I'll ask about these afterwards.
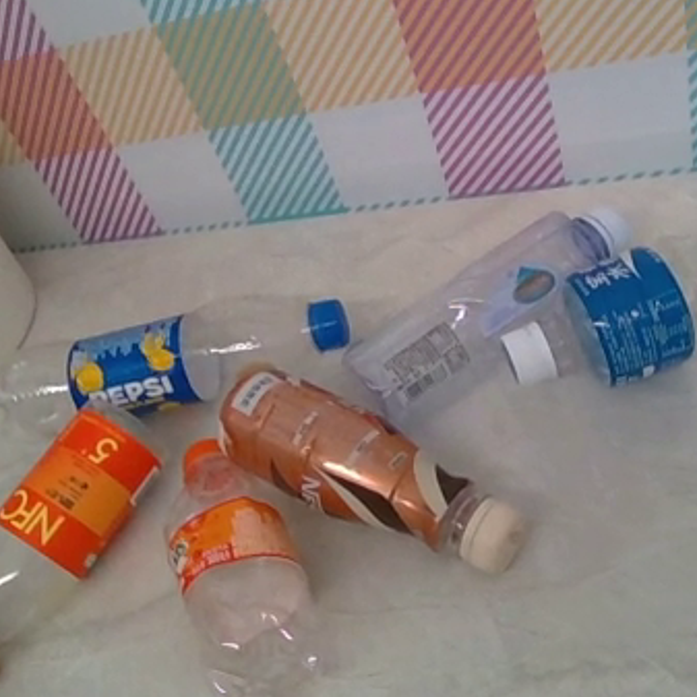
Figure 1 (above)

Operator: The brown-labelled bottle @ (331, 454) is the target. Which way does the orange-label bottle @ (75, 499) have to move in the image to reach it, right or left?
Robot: right
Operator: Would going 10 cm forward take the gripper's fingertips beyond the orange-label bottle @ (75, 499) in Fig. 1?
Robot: nope
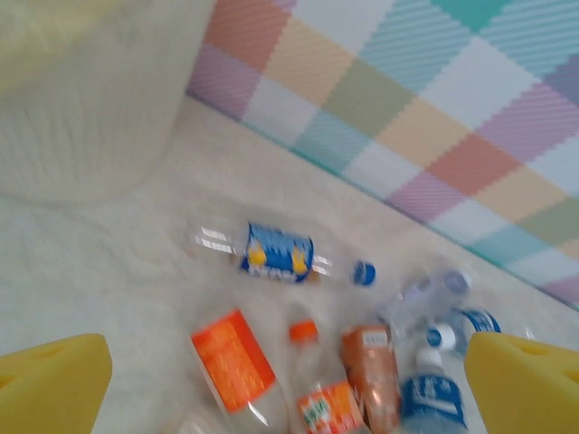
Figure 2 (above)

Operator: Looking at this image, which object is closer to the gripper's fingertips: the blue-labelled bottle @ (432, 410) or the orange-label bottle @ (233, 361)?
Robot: the orange-label bottle
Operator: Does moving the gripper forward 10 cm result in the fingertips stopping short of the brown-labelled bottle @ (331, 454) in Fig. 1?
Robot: yep
